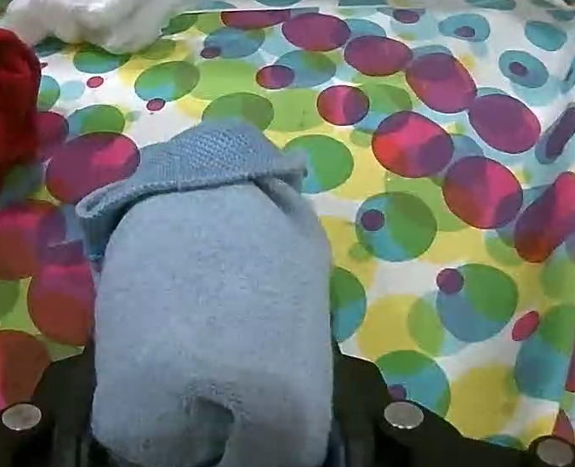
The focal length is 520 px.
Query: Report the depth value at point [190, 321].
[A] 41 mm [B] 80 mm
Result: [B]
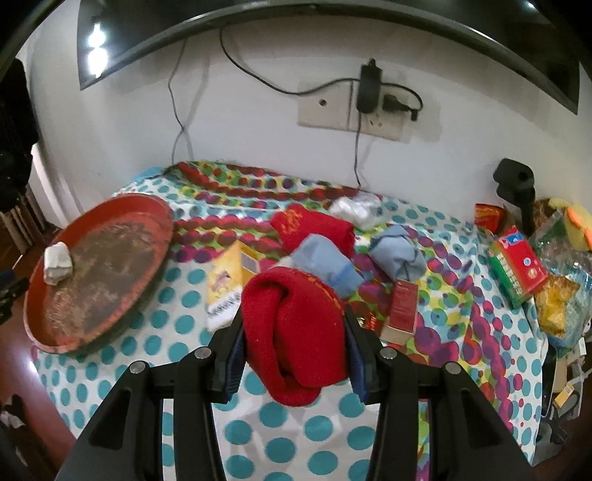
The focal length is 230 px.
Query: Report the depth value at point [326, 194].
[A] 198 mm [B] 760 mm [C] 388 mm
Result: [C]
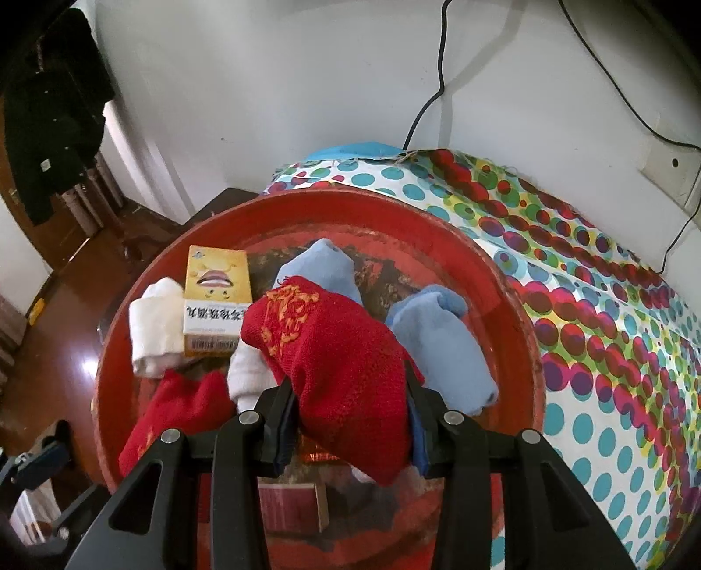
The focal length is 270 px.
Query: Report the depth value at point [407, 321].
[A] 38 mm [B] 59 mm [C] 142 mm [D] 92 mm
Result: [C]
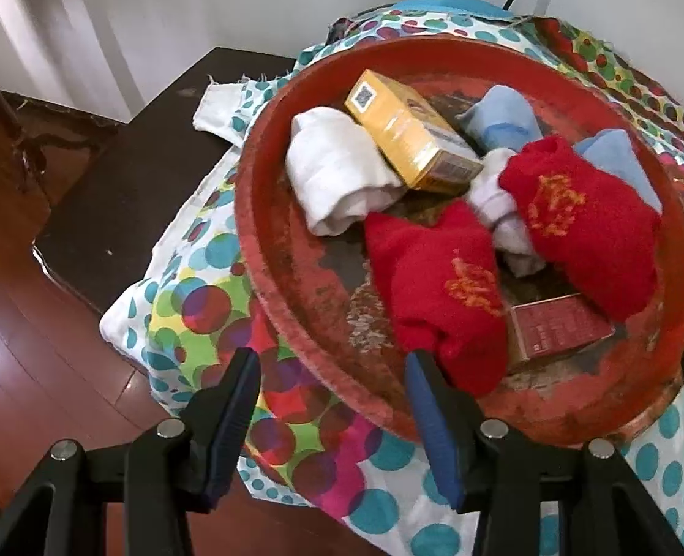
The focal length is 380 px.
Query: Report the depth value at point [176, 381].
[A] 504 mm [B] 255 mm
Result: [B]
